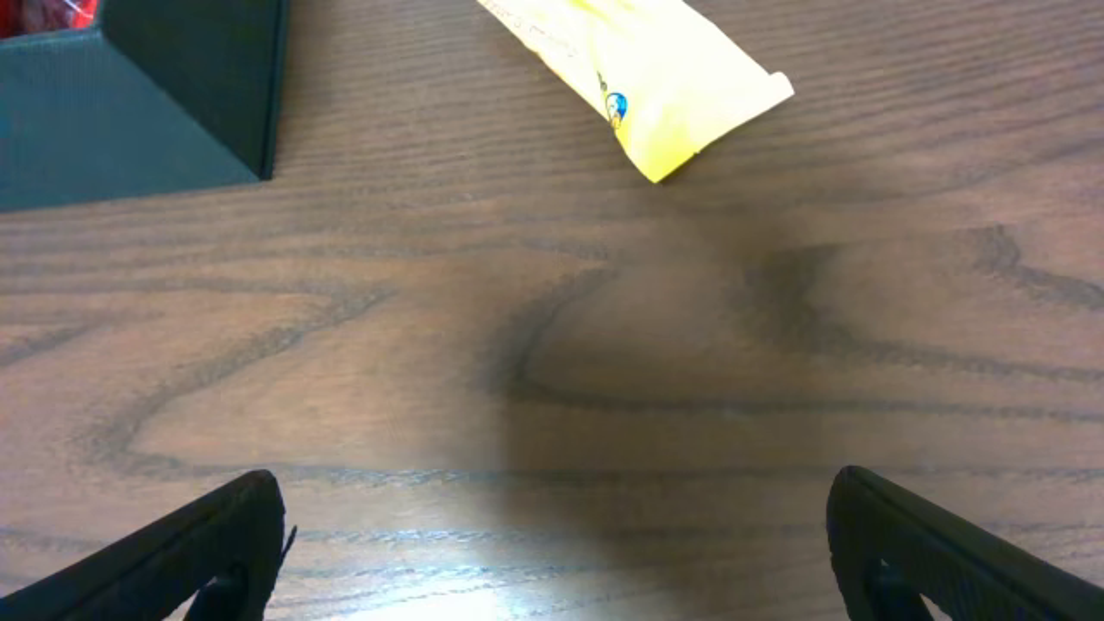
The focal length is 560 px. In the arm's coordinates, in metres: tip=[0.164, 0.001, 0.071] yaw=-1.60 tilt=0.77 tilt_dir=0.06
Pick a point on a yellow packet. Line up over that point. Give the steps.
Yellow packet: pixel (664, 76)
Going straight down, the gripper lands at: (570, 509)
Error right in the image ≈ 0.034 m
Error up in the image ≈ 0.136 m
Image right, in the arm's axes = (cos(yaw), sin(yaw)) = (cos(-1.60), sin(-1.60)) = (-0.029, -1.000)
Image up, in the arm's axes = (-sin(yaw), cos(yaw)) = (1.000, -0.029)
Move = error right * image right + error up * image up = 0.034 * (-0.029, -1.000) + 0.136 * (1.000, -0.029) = (0.135, -0.038) m
Goal = tip + move = (0.164, 0.001) + (0.135, -0.038) = (0.299, -0.037) m
Length of the move = sqrt(0.135^2 + (-0.038)^2) = 0.140 m
Lined up already (within 0.02 m)? 0.140 >= 0.02, so no
